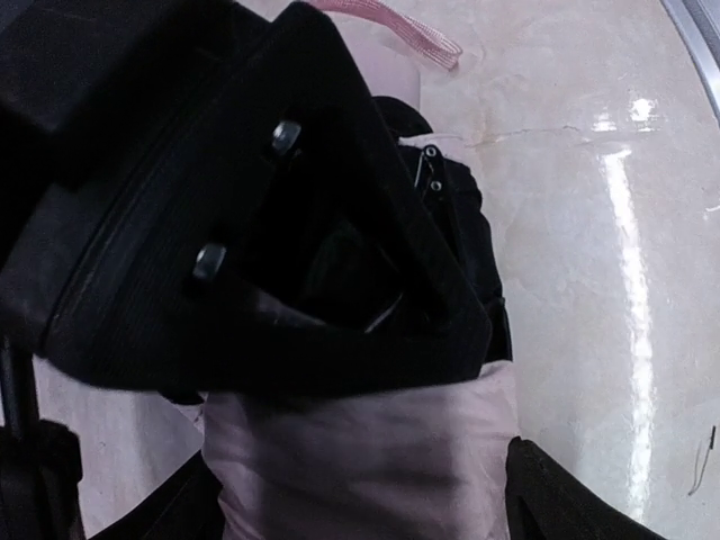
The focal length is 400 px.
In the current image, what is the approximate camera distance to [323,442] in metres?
0.08

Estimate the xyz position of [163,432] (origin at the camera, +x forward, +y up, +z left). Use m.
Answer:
(0.158, -0.075, 0.091)

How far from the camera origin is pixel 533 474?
77 mm

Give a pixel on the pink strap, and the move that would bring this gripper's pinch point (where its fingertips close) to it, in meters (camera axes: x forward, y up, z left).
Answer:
(394, 23), offset (0.045, 0.151, -0.012)

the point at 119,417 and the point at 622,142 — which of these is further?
the point at 119,417

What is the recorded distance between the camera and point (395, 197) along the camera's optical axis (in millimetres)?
63

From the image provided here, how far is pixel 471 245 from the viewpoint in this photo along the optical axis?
0.09 metres

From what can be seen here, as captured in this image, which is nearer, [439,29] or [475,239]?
[475,239]

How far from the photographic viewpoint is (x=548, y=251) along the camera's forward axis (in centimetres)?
11.0

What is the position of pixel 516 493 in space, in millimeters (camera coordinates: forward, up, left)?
(84, -56, -39)

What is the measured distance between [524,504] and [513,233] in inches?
3.03

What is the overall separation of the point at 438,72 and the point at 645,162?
7.9 cm

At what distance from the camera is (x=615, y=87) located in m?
0.11

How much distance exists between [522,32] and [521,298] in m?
0.10

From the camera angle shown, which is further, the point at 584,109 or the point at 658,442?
the point at 584,109

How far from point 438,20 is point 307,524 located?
0.17 metres

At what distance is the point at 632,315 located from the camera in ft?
0.32

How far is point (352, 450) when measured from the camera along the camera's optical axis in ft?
0.26
